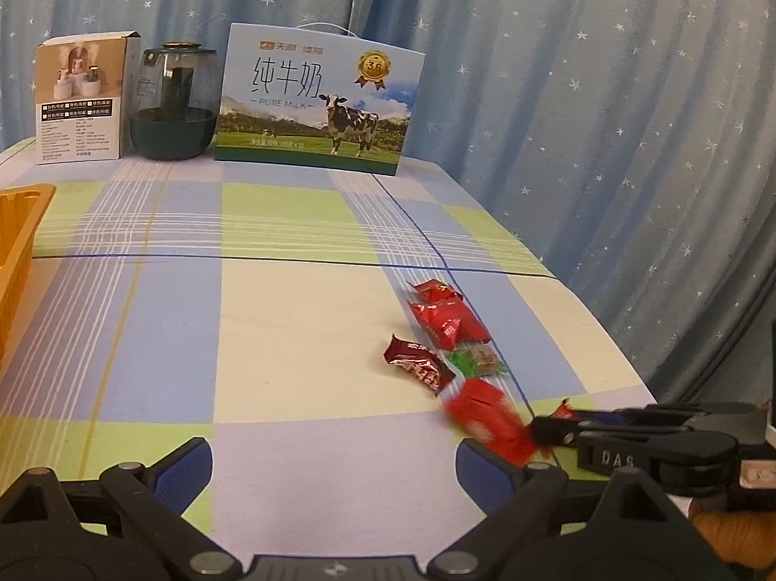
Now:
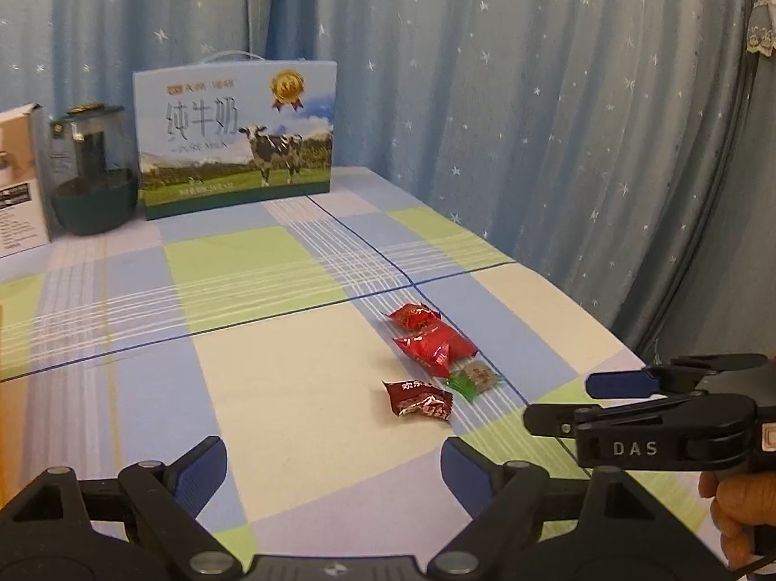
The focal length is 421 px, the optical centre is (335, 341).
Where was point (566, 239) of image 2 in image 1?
[619, 286]
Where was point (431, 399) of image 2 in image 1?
[427, 363]
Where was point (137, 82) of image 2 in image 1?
[233, 30]
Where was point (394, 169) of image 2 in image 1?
[465, 174]
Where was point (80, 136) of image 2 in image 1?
[170, 70]
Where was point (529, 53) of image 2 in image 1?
[618, 92]
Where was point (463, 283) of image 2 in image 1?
[496, 281]
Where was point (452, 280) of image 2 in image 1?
[487, 275]
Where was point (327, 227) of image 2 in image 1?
[381, 202]
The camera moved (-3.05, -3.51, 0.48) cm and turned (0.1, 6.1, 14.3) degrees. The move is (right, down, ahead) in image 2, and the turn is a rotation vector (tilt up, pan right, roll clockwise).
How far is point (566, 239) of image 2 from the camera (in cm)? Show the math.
Same point in image 1: (619, 286)
Lens distortion: too large to triangulate
Depth by eye ≈ 97.9 cm
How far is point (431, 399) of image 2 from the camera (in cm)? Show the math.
Same point in image 1: (427, 363)
Lens distortion: small
Corrected for the turn = (427, 363) rotated by (-0.1, -6.1, -14.3) degrees = (384, 346)
Parallax in y = 346 − 399 = -53 px
Pixels from centre = 346 − 341 = 5 px
Depth = (focal length × move down − pixels from centre × move ahead) ÷ parallax = (421 × (-3.51) − 5 × 0.48) ÷ (-53) = (-1477.71 − 2.4) ÷ (-53) = -1480.11 ÷ (-53) = 27.9 cm
